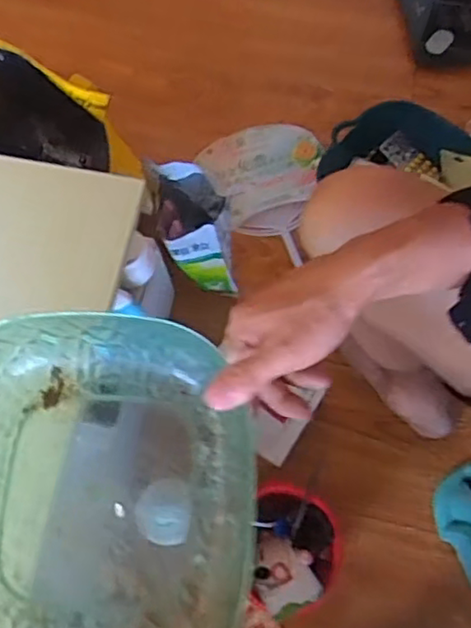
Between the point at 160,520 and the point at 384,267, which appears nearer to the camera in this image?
the point at 384,267

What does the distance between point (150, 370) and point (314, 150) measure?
2.204ft

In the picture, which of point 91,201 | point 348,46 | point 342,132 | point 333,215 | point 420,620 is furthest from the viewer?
point 348,46

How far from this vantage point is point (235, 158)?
3.406 feet

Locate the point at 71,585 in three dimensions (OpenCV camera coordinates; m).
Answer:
(-0.112, 0.182, 0.461)

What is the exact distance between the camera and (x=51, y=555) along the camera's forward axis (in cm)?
46.8

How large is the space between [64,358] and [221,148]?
63.3cm

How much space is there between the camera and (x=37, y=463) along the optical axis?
1.603 feet

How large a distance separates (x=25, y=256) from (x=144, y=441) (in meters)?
0.251

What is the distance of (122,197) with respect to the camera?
625mm

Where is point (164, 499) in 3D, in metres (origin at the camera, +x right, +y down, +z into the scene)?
(-0.050, 0.129, 0.472)

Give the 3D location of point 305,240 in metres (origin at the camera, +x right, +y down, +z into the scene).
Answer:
(0.061, -0.065, 0.555)

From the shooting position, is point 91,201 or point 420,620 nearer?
point 91,201

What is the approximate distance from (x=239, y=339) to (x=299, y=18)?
2.993 ft

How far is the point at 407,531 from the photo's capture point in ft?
2.953

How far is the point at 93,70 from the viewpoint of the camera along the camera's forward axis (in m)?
1.054

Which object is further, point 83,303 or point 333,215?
point 83,303

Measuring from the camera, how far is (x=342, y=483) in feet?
2.993

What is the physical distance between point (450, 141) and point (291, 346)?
73.1 centimetres

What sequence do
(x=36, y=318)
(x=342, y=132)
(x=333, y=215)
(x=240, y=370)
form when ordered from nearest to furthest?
(x=240, y=370) < (x=36, y=318) < (x=333, y=215) < (x=342, y=132)

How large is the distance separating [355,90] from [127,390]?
2.597 ft

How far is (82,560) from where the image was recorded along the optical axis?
46.4 centimetres

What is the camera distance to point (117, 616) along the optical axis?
0.451 metres
